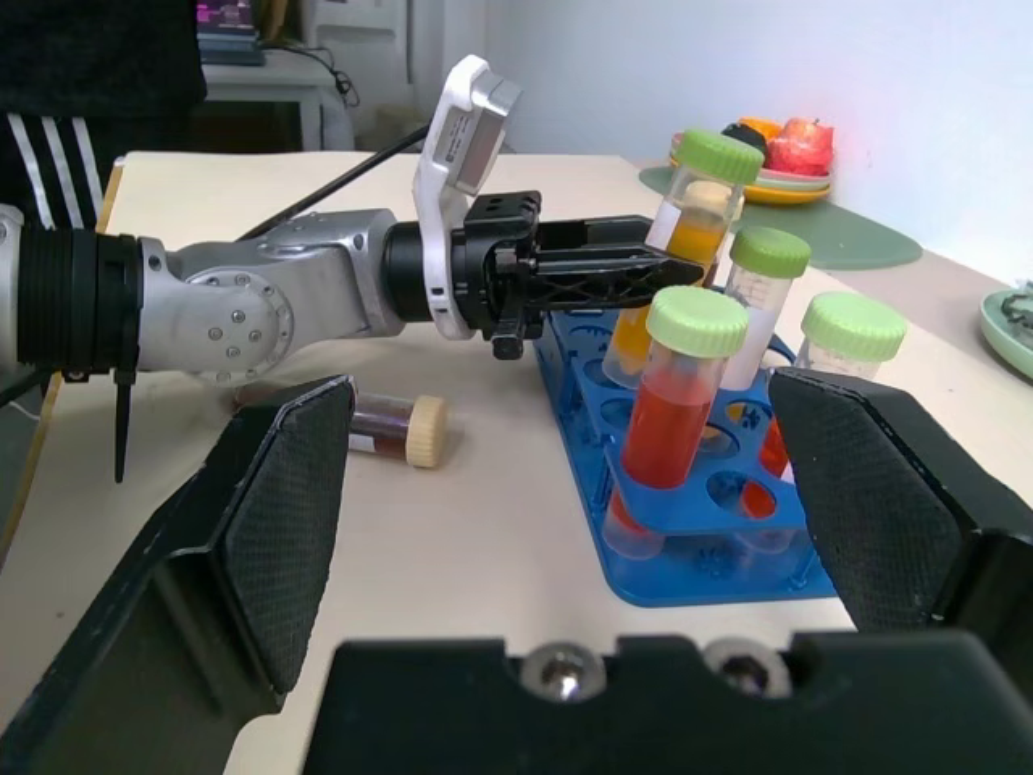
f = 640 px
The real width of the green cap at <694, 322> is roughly 3.1 centimetres.
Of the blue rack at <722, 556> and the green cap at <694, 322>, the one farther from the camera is the blue rack.
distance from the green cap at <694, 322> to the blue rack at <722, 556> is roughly 11.0 centimetres
